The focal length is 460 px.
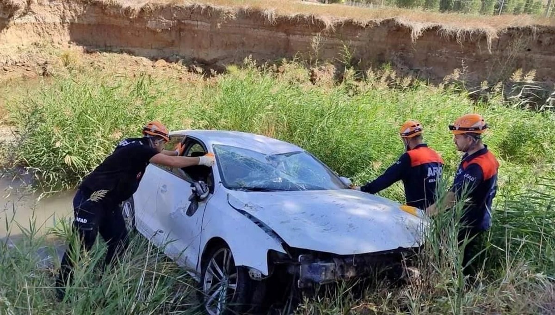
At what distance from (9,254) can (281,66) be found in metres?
10.6

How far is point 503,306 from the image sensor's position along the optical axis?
9.24 feet

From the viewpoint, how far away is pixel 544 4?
27.9 m

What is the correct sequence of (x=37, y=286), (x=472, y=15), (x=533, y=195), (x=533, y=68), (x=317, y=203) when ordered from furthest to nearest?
(x=472, y=15), (x=533, y=68), (x=533, y=195), (x=317, y=203), (x=37, y=286)

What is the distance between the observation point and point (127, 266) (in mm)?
3104

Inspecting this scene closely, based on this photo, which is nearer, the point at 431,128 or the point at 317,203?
the point at 317,203

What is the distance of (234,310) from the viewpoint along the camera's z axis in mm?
3277

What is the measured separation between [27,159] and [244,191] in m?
5.23

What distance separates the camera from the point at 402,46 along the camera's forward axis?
14.9 m

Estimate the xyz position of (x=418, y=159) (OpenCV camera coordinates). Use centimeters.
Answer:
(139, 2, 452)

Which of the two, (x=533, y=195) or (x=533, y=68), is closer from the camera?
(x=533, y=195)

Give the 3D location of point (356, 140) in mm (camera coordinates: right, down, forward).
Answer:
(1257, -264, 7297)

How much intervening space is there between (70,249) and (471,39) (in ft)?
44.9

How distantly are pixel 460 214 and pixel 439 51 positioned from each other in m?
12.6

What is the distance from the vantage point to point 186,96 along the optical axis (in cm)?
941

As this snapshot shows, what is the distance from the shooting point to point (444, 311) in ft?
9.27

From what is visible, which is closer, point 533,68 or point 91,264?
point 91,264

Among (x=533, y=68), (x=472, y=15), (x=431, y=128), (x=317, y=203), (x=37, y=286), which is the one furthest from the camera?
(x=472, y=15)

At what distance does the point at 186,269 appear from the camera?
12.4ft

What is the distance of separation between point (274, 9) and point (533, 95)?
344 inches

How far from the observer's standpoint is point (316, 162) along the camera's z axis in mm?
4980

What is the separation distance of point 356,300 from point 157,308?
4.35 ft

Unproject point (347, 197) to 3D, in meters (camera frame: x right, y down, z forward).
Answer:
(0.62, 0.35, 4.11)
